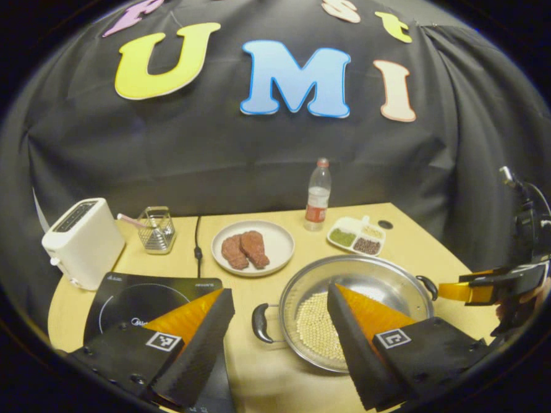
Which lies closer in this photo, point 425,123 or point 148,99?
point 148,99

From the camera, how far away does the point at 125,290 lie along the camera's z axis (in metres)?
0.279

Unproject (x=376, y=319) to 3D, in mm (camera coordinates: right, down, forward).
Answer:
(58, 74, 86)

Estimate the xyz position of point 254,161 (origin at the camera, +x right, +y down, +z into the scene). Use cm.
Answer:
(-6.6, -16.2, 60.4)

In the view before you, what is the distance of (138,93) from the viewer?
0.391 meters

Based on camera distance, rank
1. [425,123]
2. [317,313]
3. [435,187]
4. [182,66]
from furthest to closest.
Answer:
[435,187] → [425,123] → [182,66] → [317,313]

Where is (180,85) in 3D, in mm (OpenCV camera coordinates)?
(-274, -395, 421)

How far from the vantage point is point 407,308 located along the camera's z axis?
0.893 ft

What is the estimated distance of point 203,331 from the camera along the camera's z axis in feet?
0.266

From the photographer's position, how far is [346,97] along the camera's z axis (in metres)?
0.535

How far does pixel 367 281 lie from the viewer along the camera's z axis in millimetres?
362

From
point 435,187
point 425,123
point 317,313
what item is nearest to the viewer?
point 317,313

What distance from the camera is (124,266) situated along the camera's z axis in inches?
15.51

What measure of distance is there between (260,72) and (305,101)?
17.3 centimetres

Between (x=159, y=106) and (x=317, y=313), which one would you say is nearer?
(x=317, y=313)

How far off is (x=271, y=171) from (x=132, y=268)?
0.538 metres

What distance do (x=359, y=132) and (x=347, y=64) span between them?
0.944ft

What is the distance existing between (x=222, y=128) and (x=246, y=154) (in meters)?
0.121

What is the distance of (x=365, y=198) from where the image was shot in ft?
2.479

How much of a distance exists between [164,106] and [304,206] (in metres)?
0.619

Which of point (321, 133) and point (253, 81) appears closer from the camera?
point (253, 81)

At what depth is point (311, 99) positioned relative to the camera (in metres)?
0.527

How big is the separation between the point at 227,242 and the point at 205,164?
278 mm
